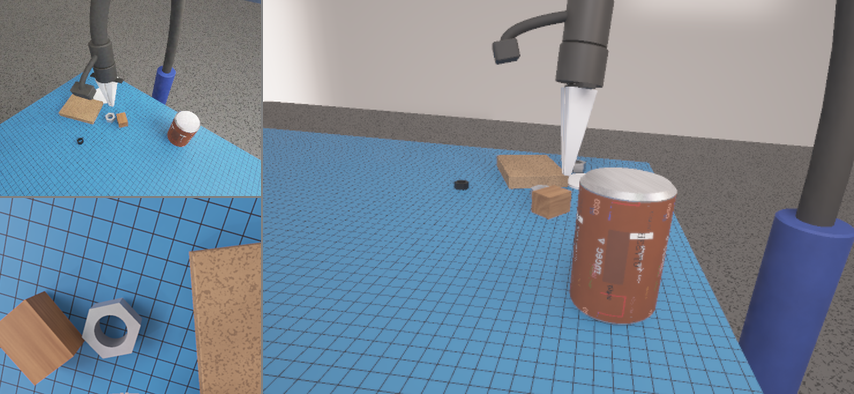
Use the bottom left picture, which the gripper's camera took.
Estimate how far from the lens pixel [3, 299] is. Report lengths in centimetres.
19.6
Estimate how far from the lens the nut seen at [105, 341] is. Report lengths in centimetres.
18.4
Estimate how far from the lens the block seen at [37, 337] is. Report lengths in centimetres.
16.7
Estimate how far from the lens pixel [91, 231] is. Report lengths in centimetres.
18.3
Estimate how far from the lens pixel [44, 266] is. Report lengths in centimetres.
18.9
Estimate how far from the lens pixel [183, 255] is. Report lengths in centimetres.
18.0
